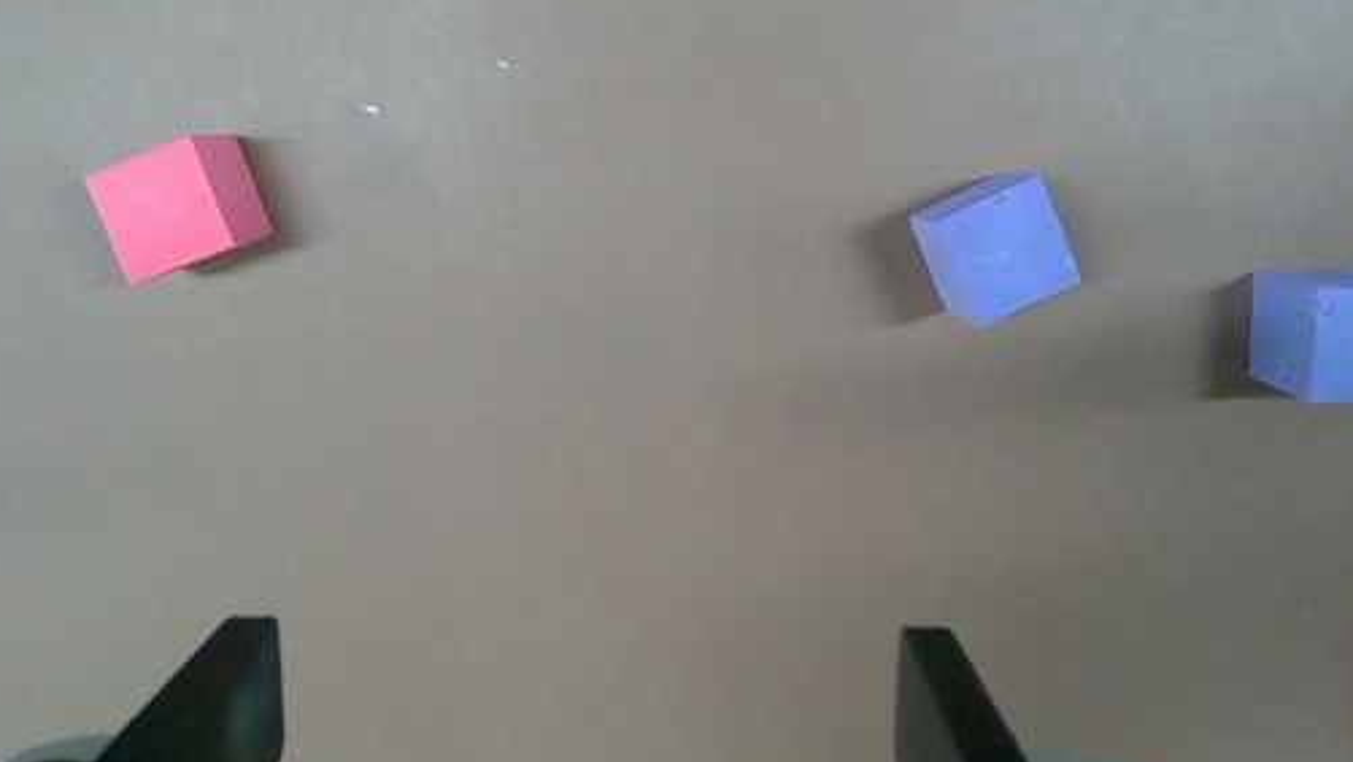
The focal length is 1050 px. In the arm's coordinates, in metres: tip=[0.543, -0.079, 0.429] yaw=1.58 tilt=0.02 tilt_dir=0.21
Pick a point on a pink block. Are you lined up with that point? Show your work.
Pink block: at (182, 204)
Going straight down, the gripper lands at: (637, 313)
Error right in the picture ~ -0.229 m
Error up in the picture ~ 0.068 m
Picture right, in the arm's axes = (cos(yaw), sin(yaw)) = (cos(1.58), sin(1.58)) = (-0.009, 1.000)
Picture up, in the arm's axes = (-sin(yaw), cos(yaw)) = (-1.000, -0.009)
Move = error right * picture right + error up * picture up = -0.229 * (-0.009, 1.000) + 0.068 * (-1.000, -0.009) = (-0.066, -0.230) m
Goal = tip + move = (0.543, -0.079) + (-0.066, -0.230) = (0.477, -0.309) m
Length of the move = sqrt((-0.066)**2 + (-0.230)**2) = 0.239 m
Lined up (within 0.02 m)? 0.239 >= 0.02, so no
